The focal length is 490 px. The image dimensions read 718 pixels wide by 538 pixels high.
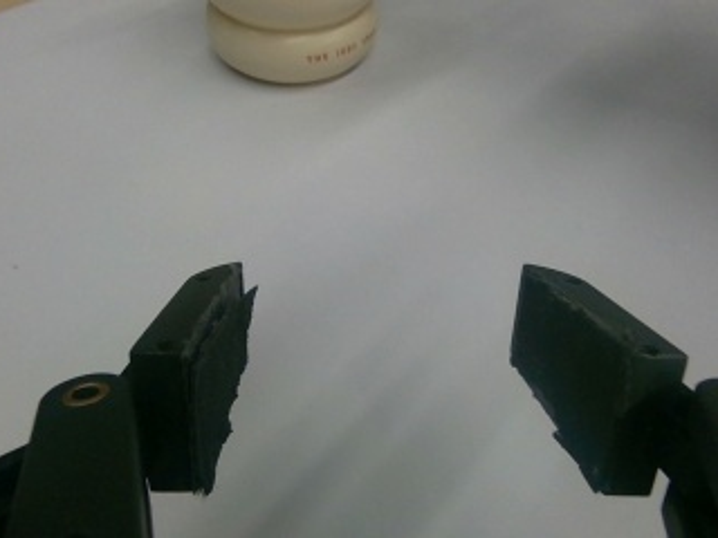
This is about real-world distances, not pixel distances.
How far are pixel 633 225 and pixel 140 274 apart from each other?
23.1 centimetres

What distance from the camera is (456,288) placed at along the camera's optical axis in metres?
0.21

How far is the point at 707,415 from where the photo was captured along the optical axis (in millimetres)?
63

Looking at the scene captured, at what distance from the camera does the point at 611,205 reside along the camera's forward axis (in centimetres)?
24.6

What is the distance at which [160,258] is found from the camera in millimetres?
211

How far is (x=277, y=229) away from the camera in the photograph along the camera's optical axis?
22.4 cm

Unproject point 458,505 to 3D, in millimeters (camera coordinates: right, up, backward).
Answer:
(33, -79, -163)

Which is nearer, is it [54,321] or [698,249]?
[54,321]

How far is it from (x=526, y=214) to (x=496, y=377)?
89 millimetres

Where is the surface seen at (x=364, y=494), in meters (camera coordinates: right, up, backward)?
(0.002, -0.076, -0.163)

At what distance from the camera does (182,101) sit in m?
0.27

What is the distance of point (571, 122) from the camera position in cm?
28.1

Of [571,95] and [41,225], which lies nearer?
[41,225]

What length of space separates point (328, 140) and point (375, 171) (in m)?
0.03

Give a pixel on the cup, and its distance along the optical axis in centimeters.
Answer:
(297, 39), 25.9 centimeters

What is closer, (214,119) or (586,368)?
(586,368)

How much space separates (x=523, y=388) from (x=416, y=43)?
0.23 m

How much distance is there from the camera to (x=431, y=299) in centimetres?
20.9
